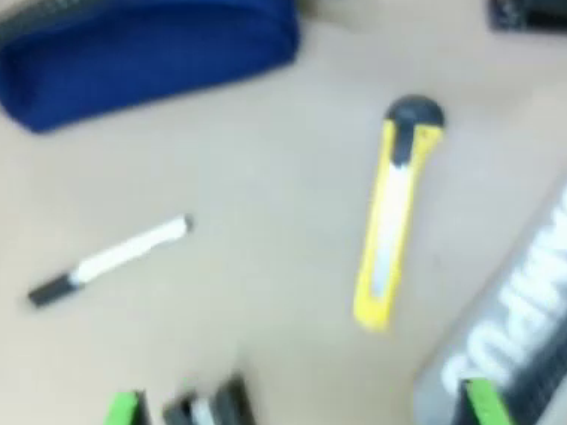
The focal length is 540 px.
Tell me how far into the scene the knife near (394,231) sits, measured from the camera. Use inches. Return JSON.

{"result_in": 13.2}

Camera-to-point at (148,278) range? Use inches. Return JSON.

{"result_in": 14.2}

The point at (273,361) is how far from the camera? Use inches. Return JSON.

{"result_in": 13.6}

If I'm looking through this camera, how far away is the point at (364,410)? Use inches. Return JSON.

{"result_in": 13.2}

